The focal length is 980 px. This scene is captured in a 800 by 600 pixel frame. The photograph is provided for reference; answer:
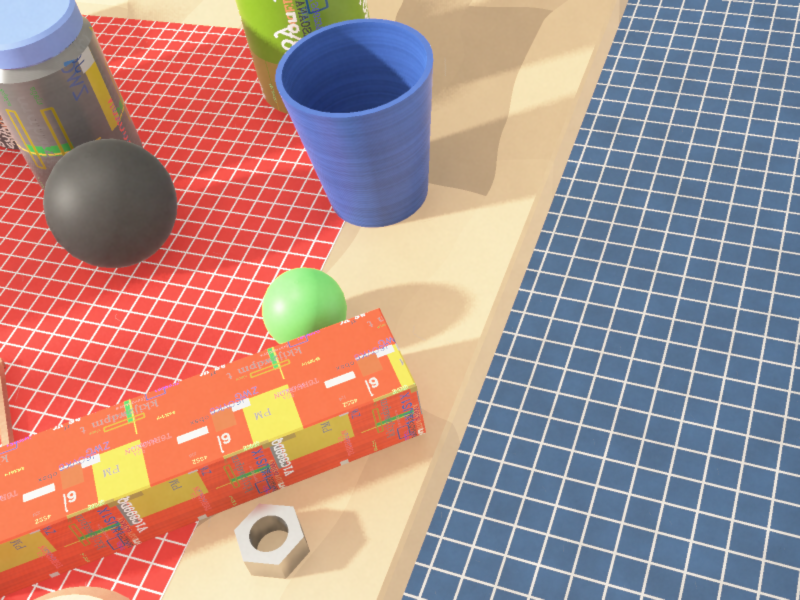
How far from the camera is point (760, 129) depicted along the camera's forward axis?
1603 millimetres

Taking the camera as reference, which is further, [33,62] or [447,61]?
[447,61]

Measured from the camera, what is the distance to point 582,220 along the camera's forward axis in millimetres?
1524

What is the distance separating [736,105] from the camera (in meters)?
1.648

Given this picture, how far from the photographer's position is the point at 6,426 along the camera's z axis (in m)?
0.460

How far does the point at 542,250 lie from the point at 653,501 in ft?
1.456

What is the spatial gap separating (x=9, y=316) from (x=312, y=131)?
0.191 metres

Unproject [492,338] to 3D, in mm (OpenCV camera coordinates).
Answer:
(45, 19, 481)

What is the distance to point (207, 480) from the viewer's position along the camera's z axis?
15.81 inches

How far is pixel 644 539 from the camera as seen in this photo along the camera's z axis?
117.5cm

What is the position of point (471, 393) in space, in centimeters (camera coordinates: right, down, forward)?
(3.4, 4.4, 46.2)

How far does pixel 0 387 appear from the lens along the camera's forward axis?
0.476m

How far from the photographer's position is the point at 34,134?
522mm

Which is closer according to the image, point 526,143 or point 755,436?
point 526,143

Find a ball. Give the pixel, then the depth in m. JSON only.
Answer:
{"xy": [302, 304], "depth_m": 0.444}

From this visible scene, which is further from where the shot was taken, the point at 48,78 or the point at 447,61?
the point at 447,61

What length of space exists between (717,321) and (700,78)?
1.774 feet

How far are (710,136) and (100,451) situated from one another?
4.590ft
